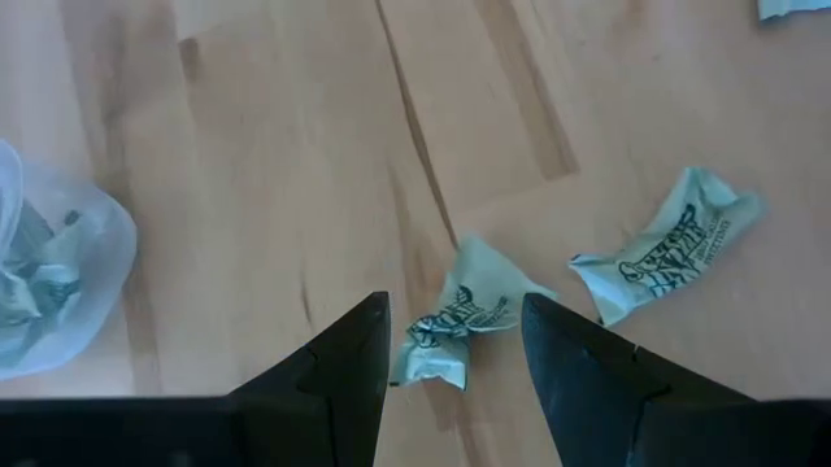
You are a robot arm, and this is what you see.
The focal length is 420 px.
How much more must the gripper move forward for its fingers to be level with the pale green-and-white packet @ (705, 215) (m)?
0.013 m
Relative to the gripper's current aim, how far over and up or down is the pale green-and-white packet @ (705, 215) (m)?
0.068 m right / 0.022 m up
